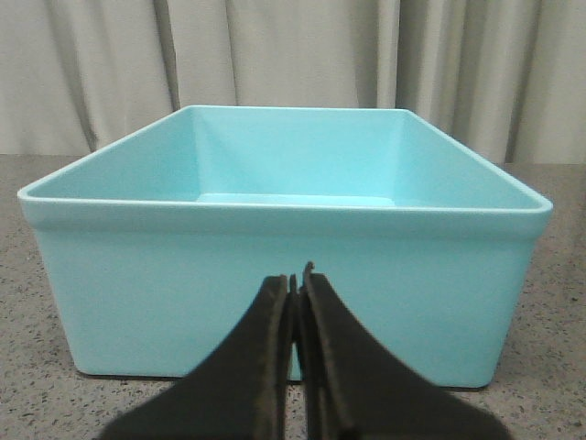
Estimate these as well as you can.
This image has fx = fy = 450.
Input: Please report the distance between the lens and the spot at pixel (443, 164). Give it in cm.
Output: Close to 34.1 cm.
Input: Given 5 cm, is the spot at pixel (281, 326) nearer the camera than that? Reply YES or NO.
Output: NO
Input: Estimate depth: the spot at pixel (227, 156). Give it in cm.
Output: The depth is 50.1 cm.
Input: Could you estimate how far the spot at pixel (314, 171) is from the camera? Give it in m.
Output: Roughly 0.503 m from the viewpoint.
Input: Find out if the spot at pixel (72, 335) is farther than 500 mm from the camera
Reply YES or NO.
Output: NO
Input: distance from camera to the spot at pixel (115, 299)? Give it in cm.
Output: 21.3 cm, roughly.
